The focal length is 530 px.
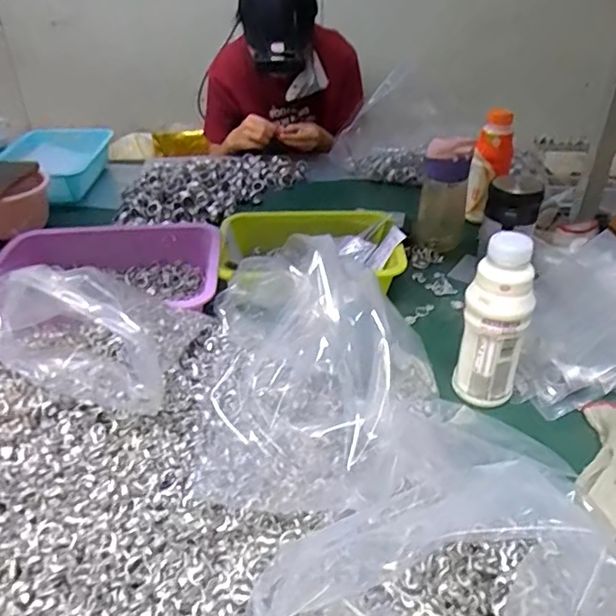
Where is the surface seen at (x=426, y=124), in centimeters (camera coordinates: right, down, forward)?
(26.4, -41.0, 118.9)

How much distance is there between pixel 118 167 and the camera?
1.12 meters

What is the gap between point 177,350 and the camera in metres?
0.56

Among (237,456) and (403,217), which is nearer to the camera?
(237,456)

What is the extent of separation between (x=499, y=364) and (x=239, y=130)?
2.589 ft

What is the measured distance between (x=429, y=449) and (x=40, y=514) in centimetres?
33.4

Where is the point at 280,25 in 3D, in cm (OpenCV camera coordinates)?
(-5.3, -53.6, 101.1)

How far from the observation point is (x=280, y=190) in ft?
3.47

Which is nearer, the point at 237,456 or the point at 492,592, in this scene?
the point at 492,592

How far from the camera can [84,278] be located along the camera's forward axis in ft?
1.50

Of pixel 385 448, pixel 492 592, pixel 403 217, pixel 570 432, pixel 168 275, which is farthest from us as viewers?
pixel 403 217

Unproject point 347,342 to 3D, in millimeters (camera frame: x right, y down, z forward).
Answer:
(29, 25, 381)

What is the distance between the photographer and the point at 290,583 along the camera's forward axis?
0.42 metres

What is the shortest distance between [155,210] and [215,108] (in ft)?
1.66

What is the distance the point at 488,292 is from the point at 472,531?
0.724 feet

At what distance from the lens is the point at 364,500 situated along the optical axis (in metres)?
0.45

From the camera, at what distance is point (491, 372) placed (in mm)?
564

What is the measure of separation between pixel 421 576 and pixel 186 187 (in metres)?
0.77

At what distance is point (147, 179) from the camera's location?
101.3 cm

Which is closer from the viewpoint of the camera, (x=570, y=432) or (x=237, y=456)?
(x=237, y=456)

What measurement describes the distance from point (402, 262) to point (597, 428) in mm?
302

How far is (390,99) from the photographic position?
3.593 ft

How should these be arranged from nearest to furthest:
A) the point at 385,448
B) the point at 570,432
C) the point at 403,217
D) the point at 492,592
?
1. the point at 492,592
2. the point at 385,448
3. the point at 570,432
4. the point at 403,217
